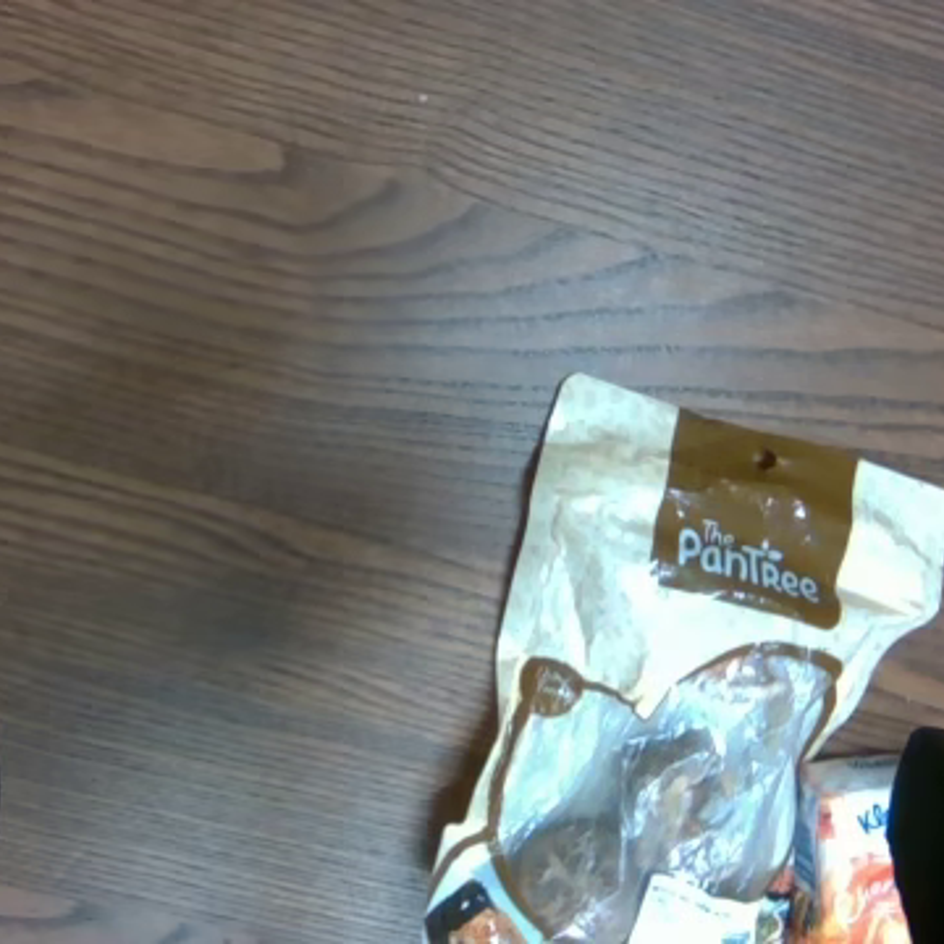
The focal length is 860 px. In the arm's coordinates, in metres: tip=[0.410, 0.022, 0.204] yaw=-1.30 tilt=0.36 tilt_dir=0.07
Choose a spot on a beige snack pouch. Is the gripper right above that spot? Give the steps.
Beige snack pouch: at (732, 559)
Going straight down, the gripper lands at: (383, 508)
Error right in the picture: about 0.119 m
Error up in the picture: about -0.014 m
Picture right, in the arm's axes = (cos(yaw), sin(yaw)) = (cos(-1.30), sin(-1.30)) = (0.267, -0.964)
Picture up, in the arm's axes = (-sin(yaw), cos(yaw)) = (0.964, 0.267)
Move = error right * picture right + error up * picture up = 0.119 * (0.267, -0.964) + (-0.014) * (0.964, 0.267) = (0.018, -0.118) m
New position = tip + move = (0.410, 0.022) + (0.018, -0.118) = (0.428, -0.096) m
Length of the move = sqrt(0.018^2 + (-0.118)^2) = 0.119 m
Lined up (within 0.02 m)? 0.119 >= 0.02, so no
